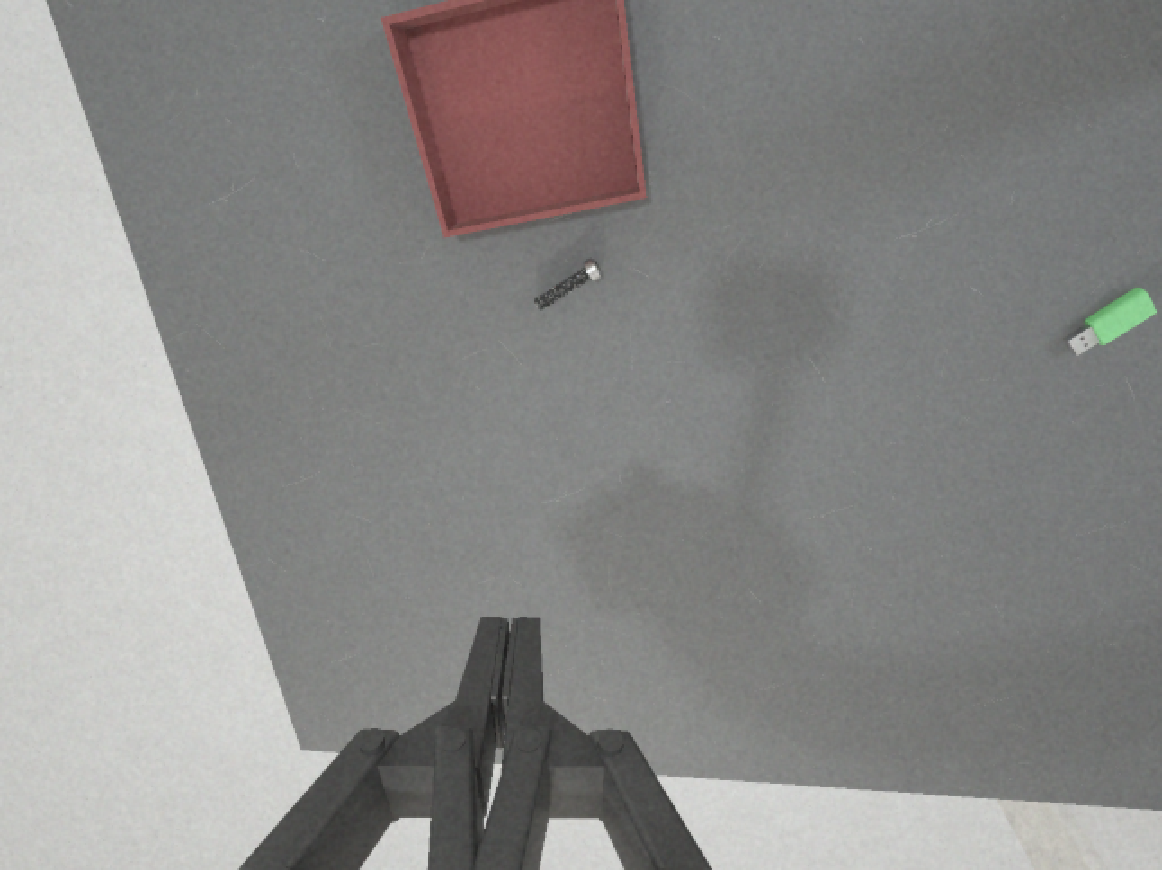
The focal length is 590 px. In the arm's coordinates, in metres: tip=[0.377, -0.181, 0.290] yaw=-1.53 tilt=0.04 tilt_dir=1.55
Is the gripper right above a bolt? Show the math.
Bolt: at (571, 284)
Spot straight below the gripper: (568, 326)
Error right in the image: about 0.002 m
Error up in the image: about 0.026 m
Image right, in the arm's axes = (cos(yaw), sin(yaw)) = (cos(-1.53), sin(-1.53)) = (0.041, -0.999)
Image up, in the arm's axes = (-sin(yaw), cos(yaw)) = (0.999, 0.041)
Move = error right * image right + error up * image up = 0.002 * (0.041, -0.999) + 0.026 * (0.999, 0.041) = (0.026, -0.001) m
New position = tip + move = (0.377, -0.181) + (0.026, -0.001) = (0.403, -0.182) m
Length of the move = sqrt(0.026^2 + (-0.001)^2) = 0.026 m
Lined up (within 0.02 m)? 0.026 >= 0.02, so no
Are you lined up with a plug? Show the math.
Plug: at (1112, 320)
Spot straight below the gripper: (568, 326)
Error right in the image: about 0.296 m
Error up in the image: about 0.009 m
Image right, in the arm's axes = (cos(yaw), sin(yaw)) = (cos(-1.53), sin(-1.53)) = (0.041, -0.999)
Image up, in the arm's axes = (-sin(yaw), cos(yaw)) = (0.999, 0.041)
Move = error right * image right + error up * image up = 0.296 * (0.041, -0.999) + 0.009 * (0.999, 0.041) = (0.021, -0.295) m
New position = tip + move = (0.377, -0.181) + (0.021, -0.295) = (0.398, -0.476) m
Length of the move = sqrt(0.021^2 + (-0.295)^2) = 0.296 m
Lined up (within 0.02 m)? 0.296 >= 0.02, so no
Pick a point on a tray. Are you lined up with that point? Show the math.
Tray: at (520, 103)
Spot straight below the gripper: (568, 326)
Error right in the image: about -0.021 m
Error up in the image: about 0.111 m
Image right, in the arm's axes = (cos(yaw), sin(yaw)) = (cos(-1.53), sin(-1.53)) = (0.041, -0.999)
Image up, in the arm's axes = (-sin(yaw), cos(yaw)) = (0.999, 0.041)
Move = error right * image right + error up * image up = -0.021 * (0.041, -0.999) + 0.111 * (0.999, 0.041) = (0.110, 0.026) m
New position = tip + move = (0.377, -0.181) + (0.110, 0.026) = (0.487, -0.155) m
Length of the move = sqrt(0.110^2 + 0.026^2) = 0.113 m
Lined up (within 0.02 m)? 0.113 >= 0.02, so no
